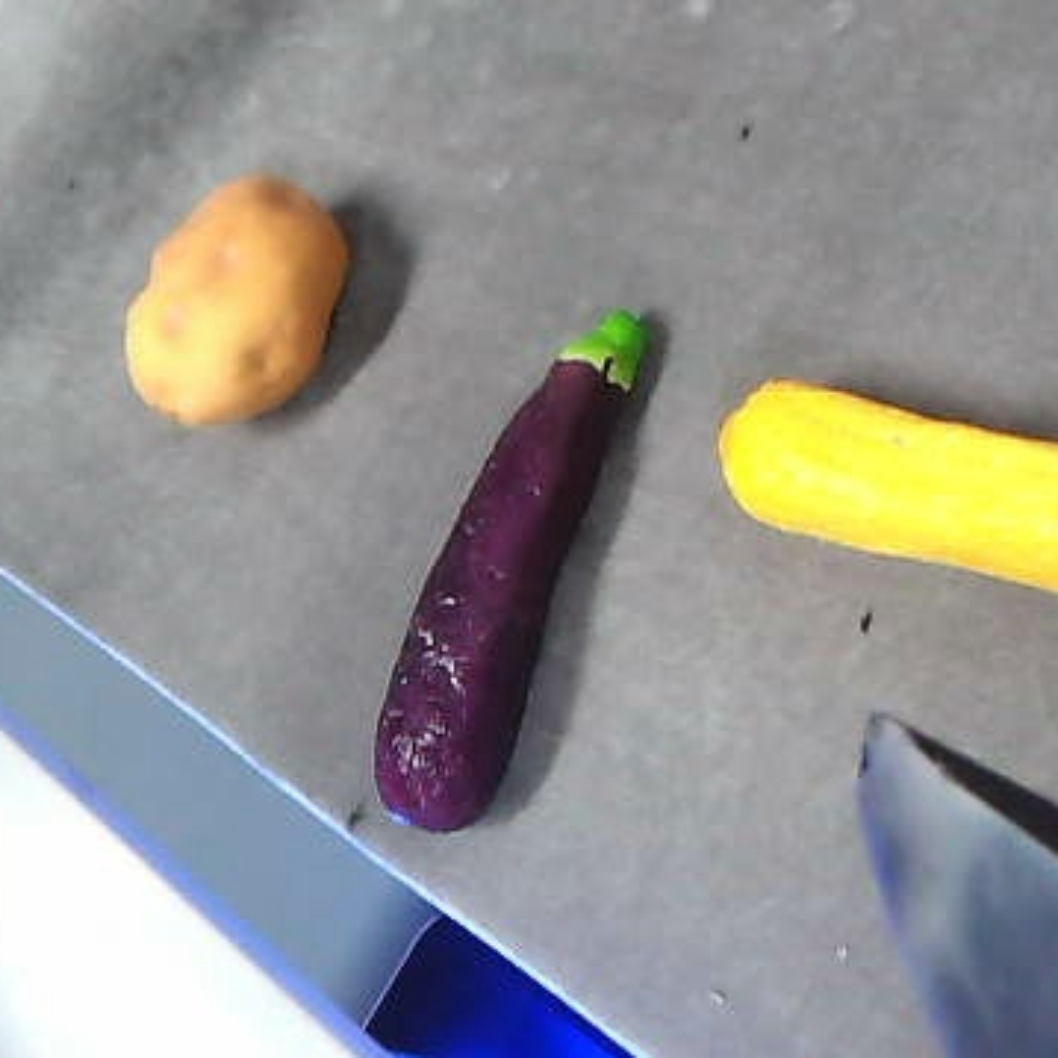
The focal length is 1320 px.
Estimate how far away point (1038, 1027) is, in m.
0.10
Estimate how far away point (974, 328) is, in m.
0.37
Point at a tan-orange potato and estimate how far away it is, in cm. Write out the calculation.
Location: (225, 331)
Edges: (183, 422), (293, 187)
Apparent size = √((293 − 183)² + (422 − 187)²) = 259 px
True size ≈ 9.1 cm
Distance = focal length × true size ÷ apparent size = 1320 × 9.1 ÷ 259 = 46.4 cm
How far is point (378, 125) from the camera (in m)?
0.50
